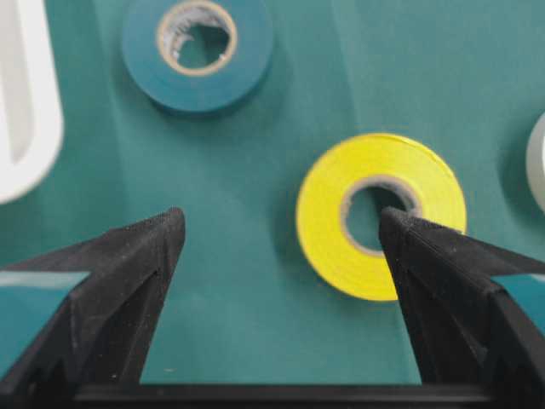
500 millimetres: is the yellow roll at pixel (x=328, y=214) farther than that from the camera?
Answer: no
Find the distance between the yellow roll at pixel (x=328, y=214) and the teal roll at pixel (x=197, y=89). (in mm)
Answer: 83 millimetres
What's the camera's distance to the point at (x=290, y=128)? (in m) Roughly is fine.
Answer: Maybe 0.26 metres.
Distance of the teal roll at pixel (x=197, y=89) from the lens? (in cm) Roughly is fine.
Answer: The teal roll at pixel (x=197, y=89) sits about 25 centimetres away.
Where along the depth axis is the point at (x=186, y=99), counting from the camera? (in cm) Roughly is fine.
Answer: The camera is 25 centimetres from the point at (x=186, y=99).
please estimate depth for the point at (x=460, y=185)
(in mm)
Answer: 256 millimetres, roughly.
